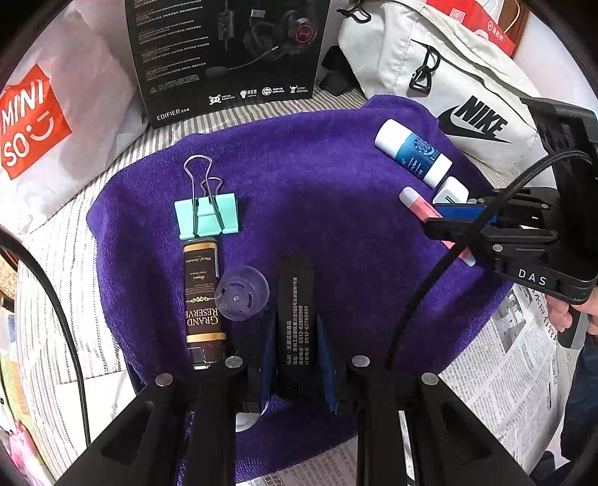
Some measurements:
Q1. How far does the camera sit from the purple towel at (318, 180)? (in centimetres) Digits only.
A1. 17.8

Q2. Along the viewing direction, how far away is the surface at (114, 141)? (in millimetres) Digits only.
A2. 162

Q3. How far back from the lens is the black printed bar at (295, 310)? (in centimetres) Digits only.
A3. 11.9

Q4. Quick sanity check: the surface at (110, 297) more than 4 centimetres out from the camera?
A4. Yes.

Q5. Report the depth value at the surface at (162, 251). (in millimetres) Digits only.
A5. 138

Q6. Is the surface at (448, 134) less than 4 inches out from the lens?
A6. No.

